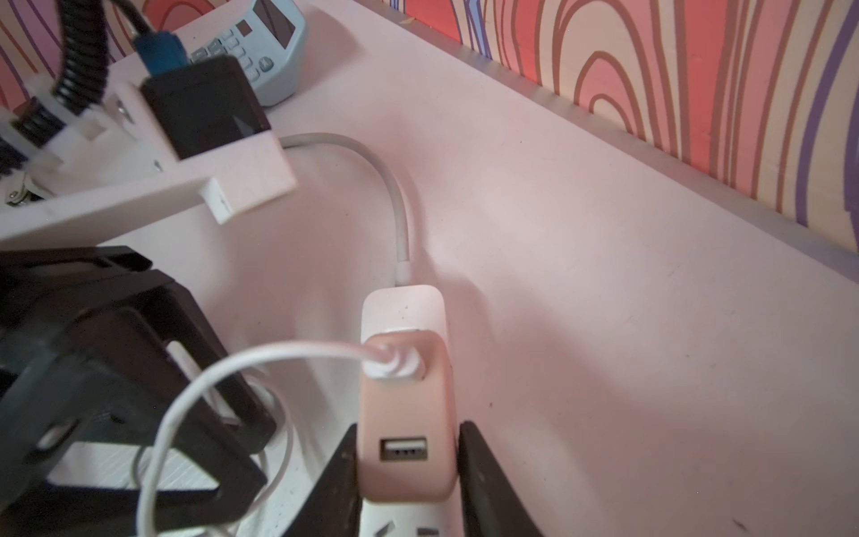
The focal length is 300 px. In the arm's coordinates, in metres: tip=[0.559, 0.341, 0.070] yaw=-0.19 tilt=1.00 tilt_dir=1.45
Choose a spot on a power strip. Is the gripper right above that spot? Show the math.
Power strip: at (401, 308)
Going straight down, the gripper lands at: (417, 439)
Error right in the image ~ -0.010 m
Error up in the image ~ 0.052 m
Image right, in the arm's axes = (cos(yaw), sin(yaw)) = (cos(-0.19), sin(-0.19)) = (0.982, -0.189)
Image up, in the arm's axes = (-sin(yaw), cos(yaw)) = (0.189, 0.982)
Move = error right * image right + error up * image up = -0.010 * (0.982, -0.189) + 0.052 * (0.189, 0.982) = (0.000, 0.053) m
Goal = tip + move = (0.559, 0.341) + (0.000, 0.053) = (0.559, 0.394) m
Length of the move = sqrt(0.000**2 + 0.053**2) = 0.053 m
Lined up (within 0.02 m)? 0.053 >= 0.02, so no
